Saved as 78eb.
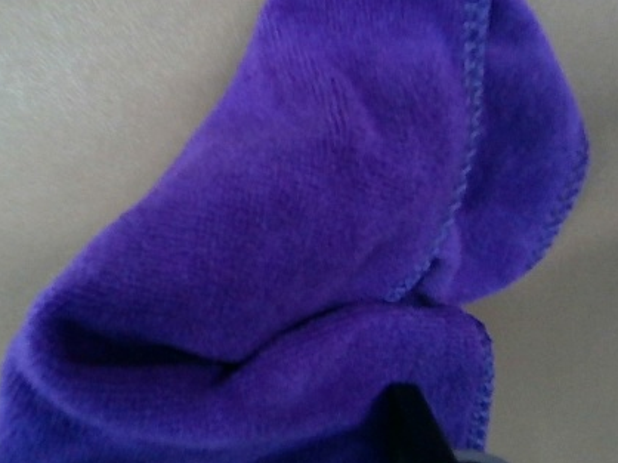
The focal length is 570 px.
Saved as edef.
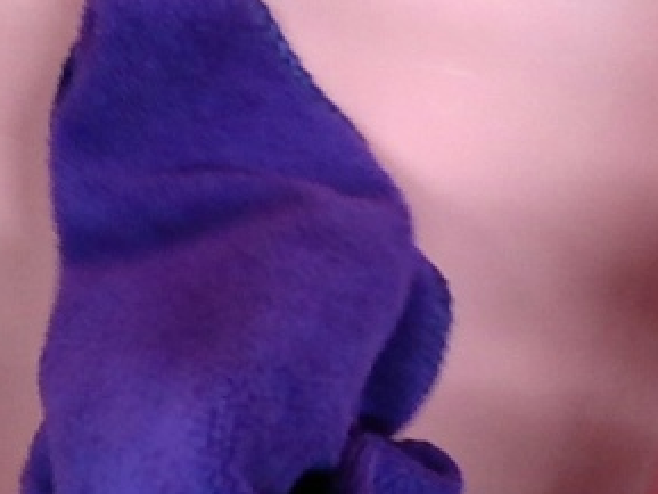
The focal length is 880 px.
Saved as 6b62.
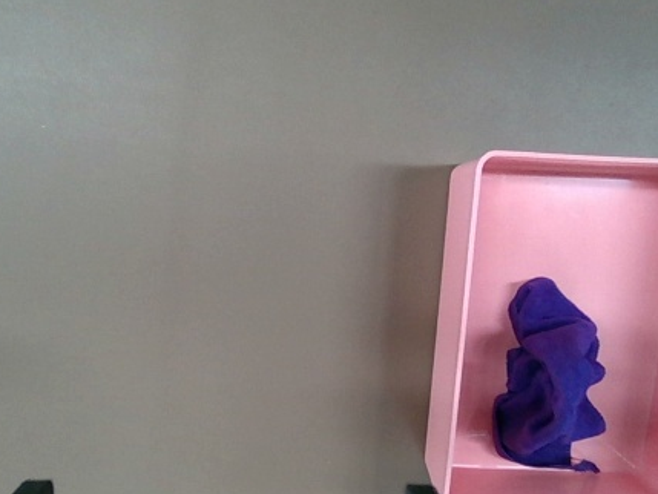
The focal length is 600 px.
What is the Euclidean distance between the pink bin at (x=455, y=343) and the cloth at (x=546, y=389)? I'd say 95 mm.
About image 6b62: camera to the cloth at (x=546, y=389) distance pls About 525 mm.
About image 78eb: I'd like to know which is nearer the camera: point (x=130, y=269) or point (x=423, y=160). Point (x=130, y=269) is closer to the camera.
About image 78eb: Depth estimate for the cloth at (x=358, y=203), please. Somewhere near 115 mm.
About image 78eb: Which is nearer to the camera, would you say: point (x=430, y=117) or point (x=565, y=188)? The closer one is point (x=430, y=117).
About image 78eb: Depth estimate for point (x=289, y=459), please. Estimated at 125 mm.
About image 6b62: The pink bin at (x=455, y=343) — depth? The pink bin at (x=455, y=343) sits about 507 mm away.
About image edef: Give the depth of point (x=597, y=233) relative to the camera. Point (x=597, y=233) sits about 206 mm away.
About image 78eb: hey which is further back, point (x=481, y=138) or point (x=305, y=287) I'd go with point (x=481, y=138).
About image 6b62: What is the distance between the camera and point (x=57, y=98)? Its depth is about 525 mm.
